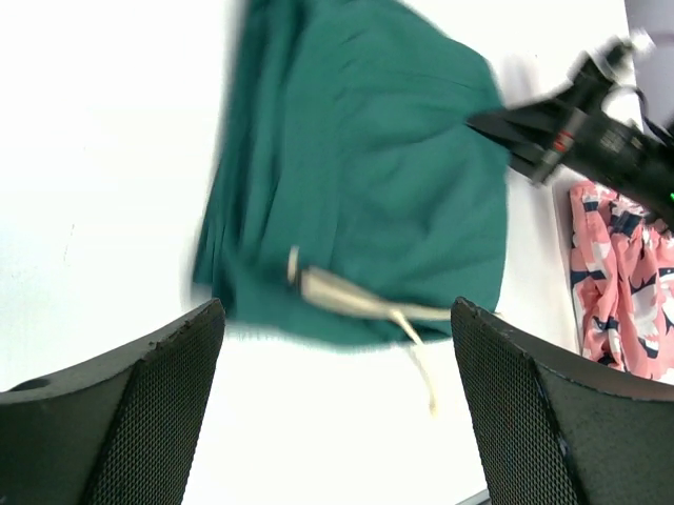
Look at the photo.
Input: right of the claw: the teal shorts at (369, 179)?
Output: yep
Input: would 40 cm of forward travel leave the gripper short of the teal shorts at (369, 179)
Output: nope
